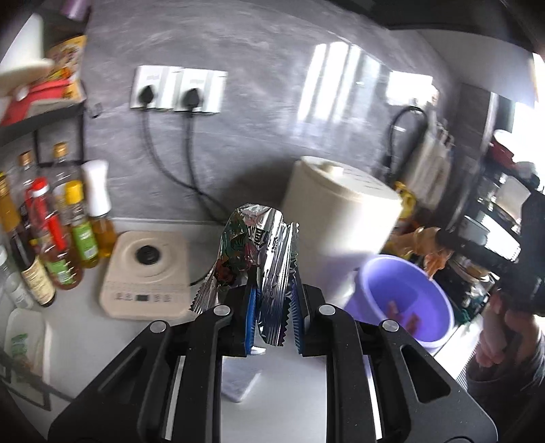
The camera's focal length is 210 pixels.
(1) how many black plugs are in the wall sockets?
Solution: Two black plugs are in the wall sockets.
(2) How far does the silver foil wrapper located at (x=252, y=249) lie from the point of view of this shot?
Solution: The silver foil wrapper located at (x=252, y=249) sits about 12.6 centimetres away.
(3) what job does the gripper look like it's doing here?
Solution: It seems to be clearing wrappers off the kitchen counter, probably into the purple bucket.
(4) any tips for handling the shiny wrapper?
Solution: Keep a light but steady pinch on it, since it's thin and crinkly and could slip or tear.
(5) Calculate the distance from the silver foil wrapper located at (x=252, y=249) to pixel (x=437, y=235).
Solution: Roughly 20.6 centimetres.
